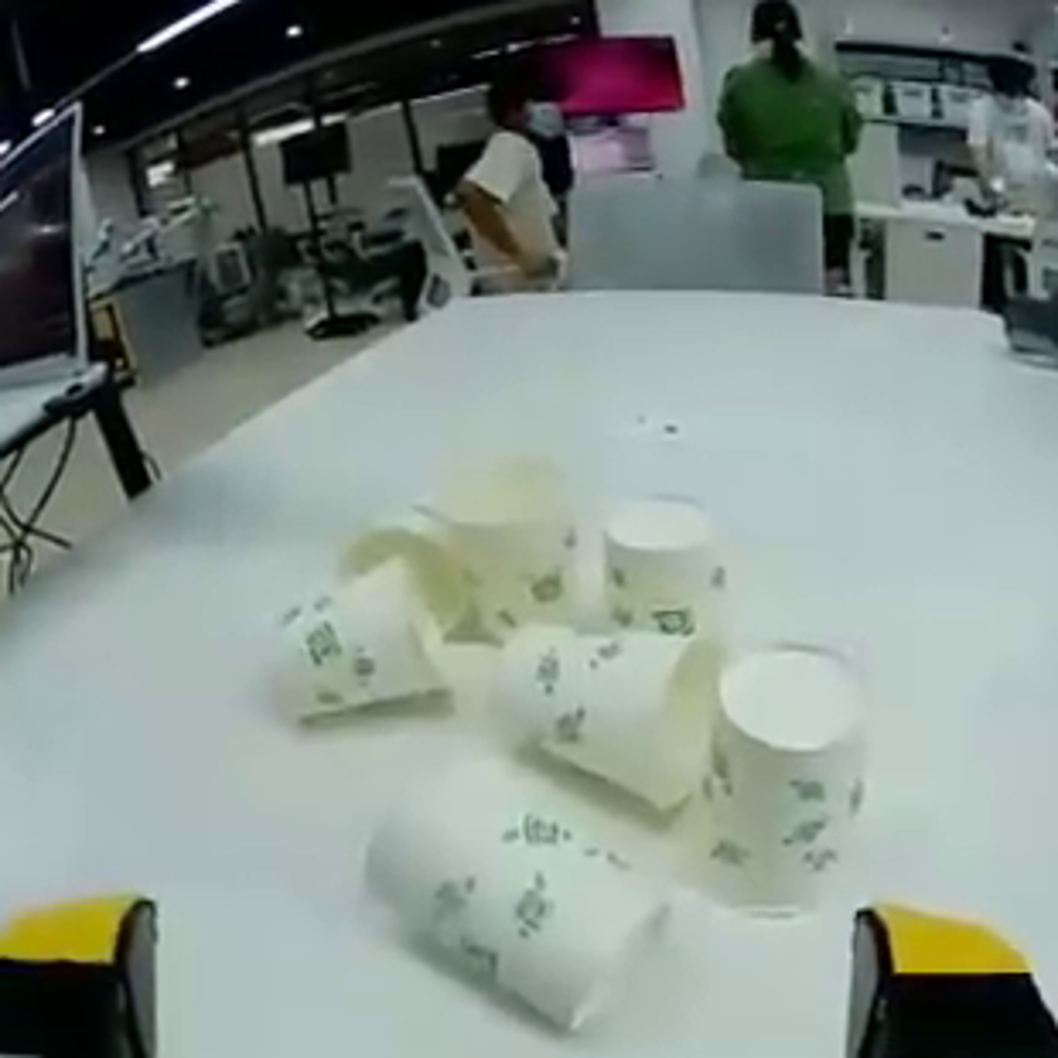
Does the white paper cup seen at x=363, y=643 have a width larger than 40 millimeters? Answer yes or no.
Yes

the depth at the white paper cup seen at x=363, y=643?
Around 342 millimeters

